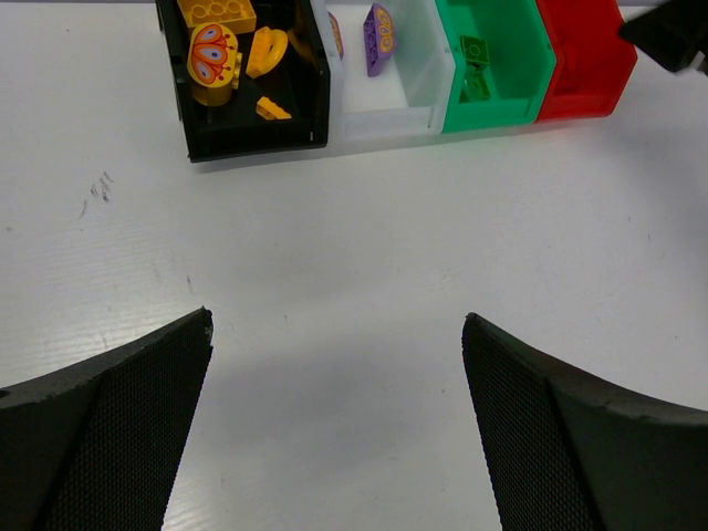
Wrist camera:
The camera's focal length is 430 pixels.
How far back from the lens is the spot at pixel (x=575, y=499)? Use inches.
2.9 inches
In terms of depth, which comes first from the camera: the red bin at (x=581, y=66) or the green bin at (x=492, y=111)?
The green bin
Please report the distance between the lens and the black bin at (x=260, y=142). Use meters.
0.368 meters
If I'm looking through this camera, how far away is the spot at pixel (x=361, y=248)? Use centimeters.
41.2 centimeters
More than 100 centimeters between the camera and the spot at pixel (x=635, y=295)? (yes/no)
No
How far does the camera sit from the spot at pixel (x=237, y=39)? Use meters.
0.414 meters
